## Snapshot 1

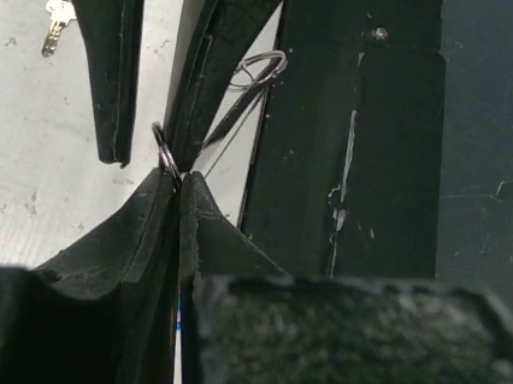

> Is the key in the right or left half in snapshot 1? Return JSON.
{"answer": "left"}
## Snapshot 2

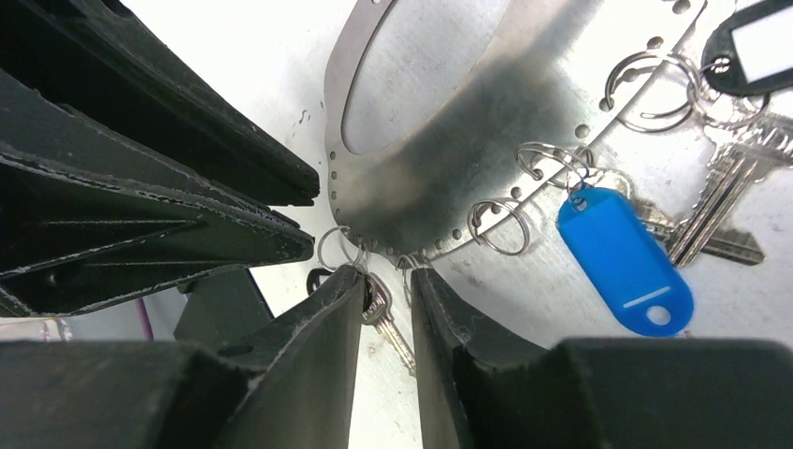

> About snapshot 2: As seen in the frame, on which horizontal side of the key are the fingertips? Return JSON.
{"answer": "left"}
